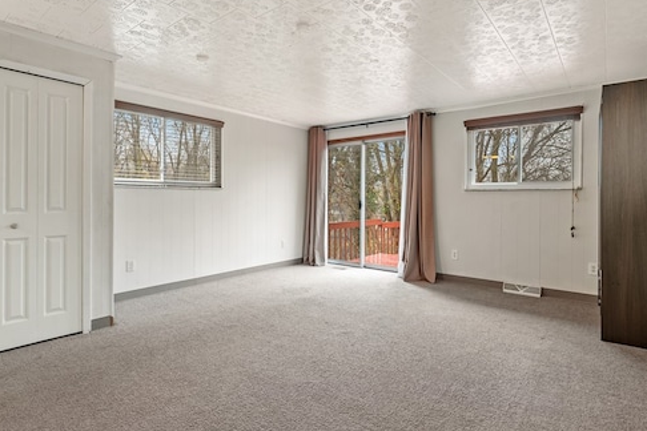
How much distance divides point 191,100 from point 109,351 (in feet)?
10.3

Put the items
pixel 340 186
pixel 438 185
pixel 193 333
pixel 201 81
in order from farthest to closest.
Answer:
1. pixel 340 186
2. pixel 438 185
3. pixel 201 81
4. pixel 193 333

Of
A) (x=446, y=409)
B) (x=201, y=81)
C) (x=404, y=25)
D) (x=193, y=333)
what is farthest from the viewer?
(x=201, y=81)

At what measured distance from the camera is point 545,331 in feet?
11.0

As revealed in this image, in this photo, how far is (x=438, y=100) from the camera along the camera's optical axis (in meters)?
4.78

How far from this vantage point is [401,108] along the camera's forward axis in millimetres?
5180

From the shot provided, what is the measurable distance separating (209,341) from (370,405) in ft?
4.76

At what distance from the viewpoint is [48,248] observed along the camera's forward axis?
295cm

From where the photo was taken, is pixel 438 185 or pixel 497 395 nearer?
pixel 497 395

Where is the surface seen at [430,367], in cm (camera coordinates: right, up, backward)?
(71, -100, -262)

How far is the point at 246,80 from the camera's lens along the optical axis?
399cm

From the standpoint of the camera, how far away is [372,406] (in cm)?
213

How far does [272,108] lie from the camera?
5.20 metres

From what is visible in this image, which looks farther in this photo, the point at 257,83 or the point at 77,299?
the point at 257,83

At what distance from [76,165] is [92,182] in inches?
7.1

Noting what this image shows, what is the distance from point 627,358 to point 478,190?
258cm

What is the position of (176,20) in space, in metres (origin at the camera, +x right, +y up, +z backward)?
(-1.02, 1.36, -2.61)

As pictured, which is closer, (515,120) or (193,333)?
(193,333)

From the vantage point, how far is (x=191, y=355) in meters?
2.75

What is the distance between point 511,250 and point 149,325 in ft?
13.5

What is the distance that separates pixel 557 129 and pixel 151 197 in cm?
479

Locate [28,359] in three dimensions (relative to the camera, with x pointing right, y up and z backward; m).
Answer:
(-2.02, -0.99, -2.65)

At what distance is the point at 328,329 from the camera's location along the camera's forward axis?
3.35m
